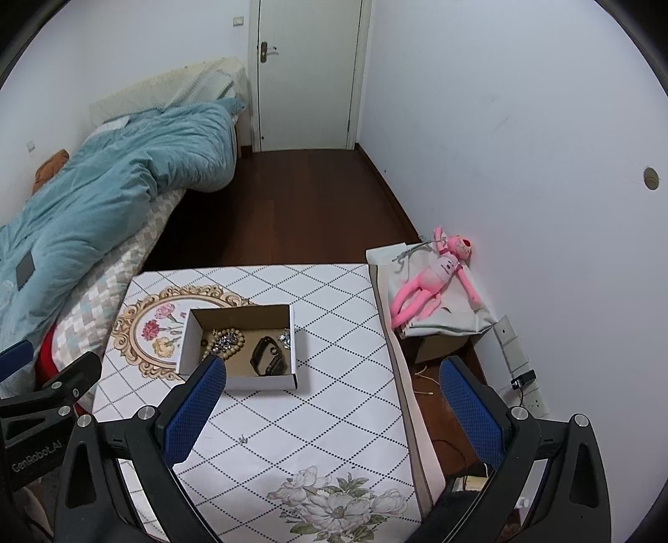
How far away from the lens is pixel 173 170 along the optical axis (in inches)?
26.89

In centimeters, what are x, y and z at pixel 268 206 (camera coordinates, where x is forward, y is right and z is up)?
(144.4, -37.3, 45.3)

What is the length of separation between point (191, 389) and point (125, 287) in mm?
622

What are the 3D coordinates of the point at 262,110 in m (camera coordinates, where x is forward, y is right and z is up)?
(1.719, -0.572, 1.421)

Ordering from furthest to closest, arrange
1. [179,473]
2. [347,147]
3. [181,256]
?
[347,147], [181,256], [179,473]

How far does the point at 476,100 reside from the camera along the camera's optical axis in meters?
0.607

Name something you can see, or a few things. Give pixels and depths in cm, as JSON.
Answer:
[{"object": "closed white door", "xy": [307, 75], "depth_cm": 153.9}]

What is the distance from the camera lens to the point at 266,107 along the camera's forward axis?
1.702 meters

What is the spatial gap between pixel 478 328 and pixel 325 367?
61.2 cm

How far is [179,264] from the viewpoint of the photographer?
3.646 feet

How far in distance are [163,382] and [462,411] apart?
0.453 metres

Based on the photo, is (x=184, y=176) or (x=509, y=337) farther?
(x=184, y=176)

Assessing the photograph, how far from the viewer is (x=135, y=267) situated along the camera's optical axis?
1.776ft

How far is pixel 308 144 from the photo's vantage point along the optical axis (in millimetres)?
2044

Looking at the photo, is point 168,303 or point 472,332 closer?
point 168,303

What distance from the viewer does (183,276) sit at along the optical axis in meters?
0.508

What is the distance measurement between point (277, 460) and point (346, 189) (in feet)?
5.248

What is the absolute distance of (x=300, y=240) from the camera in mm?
1272
